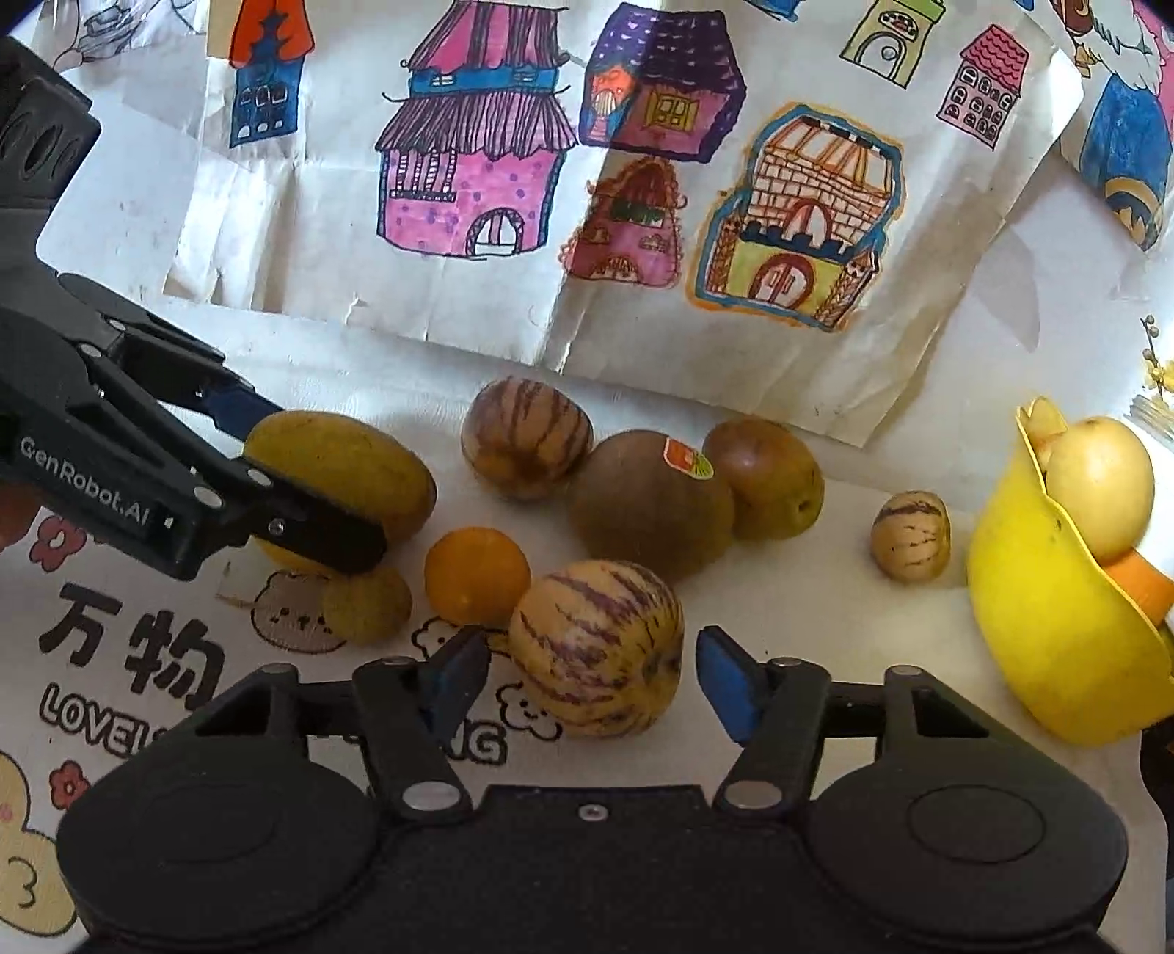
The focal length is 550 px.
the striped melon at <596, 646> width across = 5.1 cm
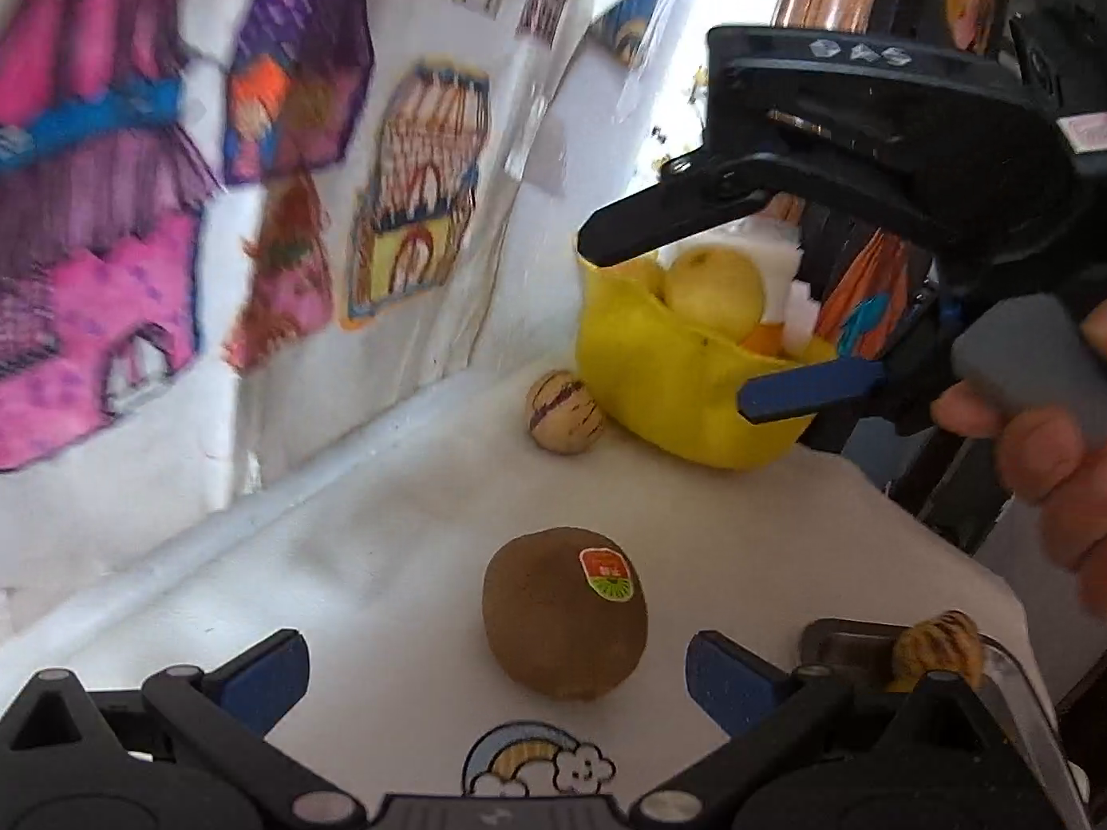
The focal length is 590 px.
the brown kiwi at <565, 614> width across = 5.5 cm
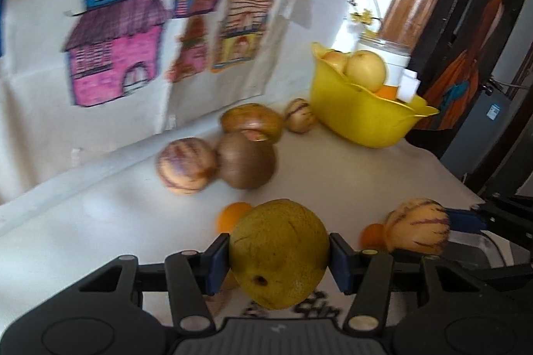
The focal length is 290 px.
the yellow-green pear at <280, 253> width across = 5.0 cm
